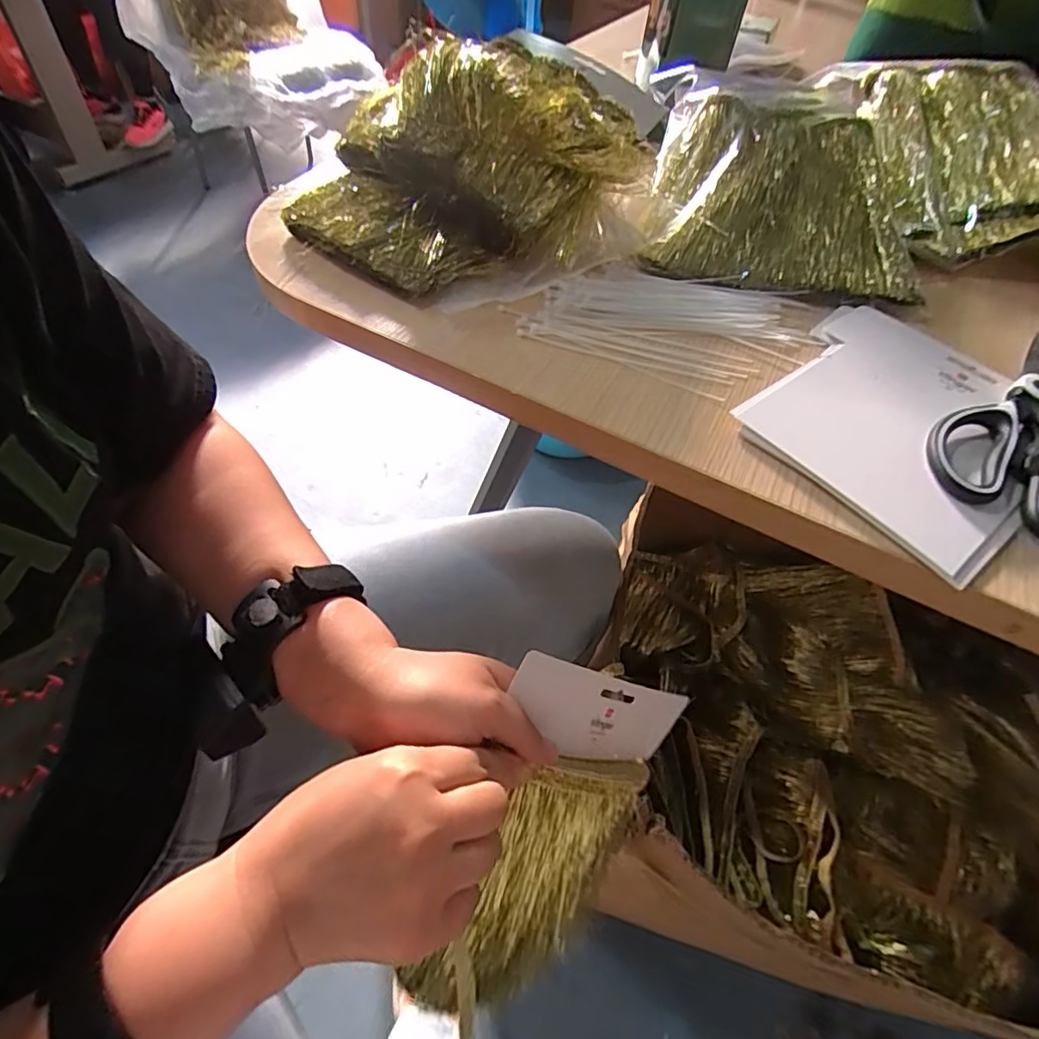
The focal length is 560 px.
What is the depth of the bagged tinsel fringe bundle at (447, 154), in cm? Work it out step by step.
Edge pixels: (568, 60), (394, 292)
True span ≈ 22.6 cm
Apparent span = √((568 - 394)² + (292 - 60)²) = 290 px
Depth = focal length · true span / apparent span = 560 · 22.6 / 290 = 43.6 cm
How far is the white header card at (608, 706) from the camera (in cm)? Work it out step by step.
Edge pixels: (508, 688), (666, 736)
True span ≈ 10.4 cm
Apparent span = √((666 - 508)² + (736 - 688)²) = 165 px
Depth = focal length · true span / apparent span = 560 · 10.4 / 165 = 35.3 cm
